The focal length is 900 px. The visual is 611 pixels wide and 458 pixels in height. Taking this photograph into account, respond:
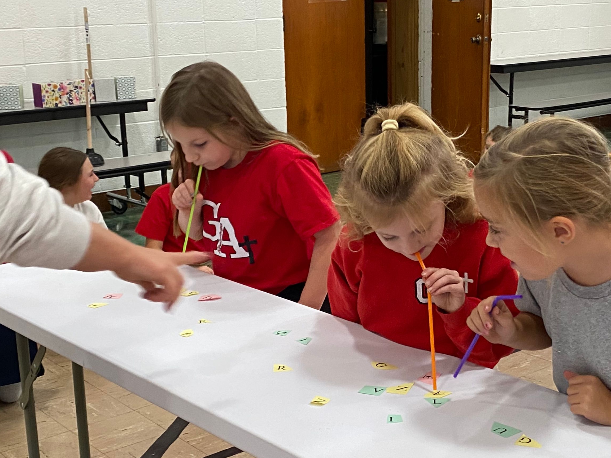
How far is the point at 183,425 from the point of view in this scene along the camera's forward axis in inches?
106

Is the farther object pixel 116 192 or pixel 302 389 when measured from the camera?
pixel 116 192

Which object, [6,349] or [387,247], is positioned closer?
[387,247]

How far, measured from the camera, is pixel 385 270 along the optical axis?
1.60 metres

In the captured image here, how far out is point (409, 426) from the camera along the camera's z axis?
115cm

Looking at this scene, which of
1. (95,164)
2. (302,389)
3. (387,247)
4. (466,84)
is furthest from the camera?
(466,84)

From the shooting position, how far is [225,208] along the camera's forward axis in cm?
207

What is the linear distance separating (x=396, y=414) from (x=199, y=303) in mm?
661

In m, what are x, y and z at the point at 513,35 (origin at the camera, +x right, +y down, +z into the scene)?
(1.73, -1.60, 7.43)

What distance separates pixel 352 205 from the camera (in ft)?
5.05

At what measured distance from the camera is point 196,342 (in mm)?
1528

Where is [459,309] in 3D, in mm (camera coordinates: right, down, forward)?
(245, 128, 1419)

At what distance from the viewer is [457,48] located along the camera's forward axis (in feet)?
22.7

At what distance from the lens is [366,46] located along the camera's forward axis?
7.68m

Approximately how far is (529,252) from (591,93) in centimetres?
743

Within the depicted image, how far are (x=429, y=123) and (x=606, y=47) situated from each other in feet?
23.7

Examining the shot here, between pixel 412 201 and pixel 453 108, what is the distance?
5.72 meters

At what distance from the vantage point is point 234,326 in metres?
1.61

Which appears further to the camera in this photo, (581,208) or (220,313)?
(220,313)

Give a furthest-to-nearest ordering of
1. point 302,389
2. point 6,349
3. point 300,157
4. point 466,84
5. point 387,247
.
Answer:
point 466,84 > point 6,349 > point 300,157 > point 387,247 > point 302,389

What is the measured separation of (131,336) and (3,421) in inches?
56.4

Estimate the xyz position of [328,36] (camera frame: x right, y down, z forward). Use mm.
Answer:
(162, -1329, 6276)

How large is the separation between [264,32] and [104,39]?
1.08 meters
